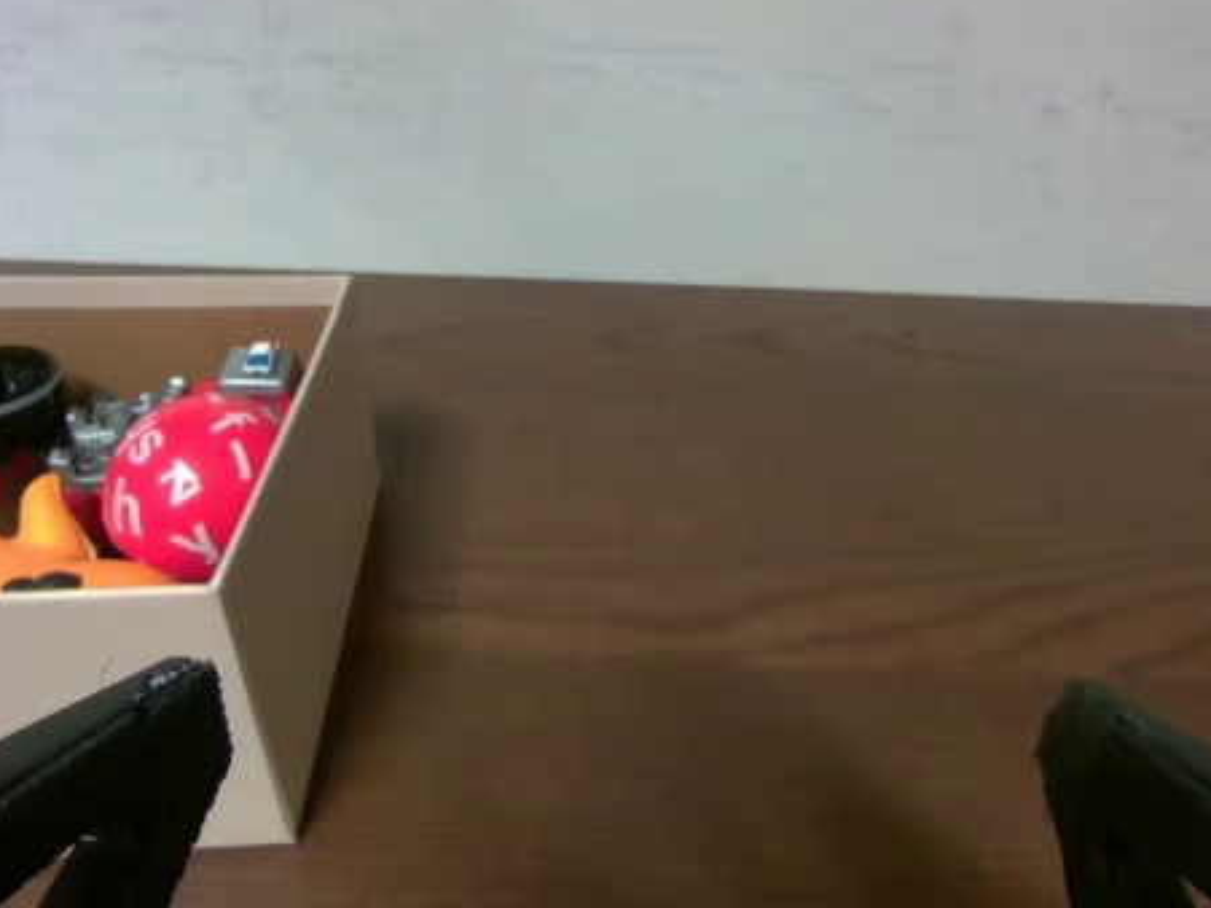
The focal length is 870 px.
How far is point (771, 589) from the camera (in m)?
0.352
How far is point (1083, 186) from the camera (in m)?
0.572
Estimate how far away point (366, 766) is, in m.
0.276
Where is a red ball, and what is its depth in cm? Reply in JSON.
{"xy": [194, 449], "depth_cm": 27.3}
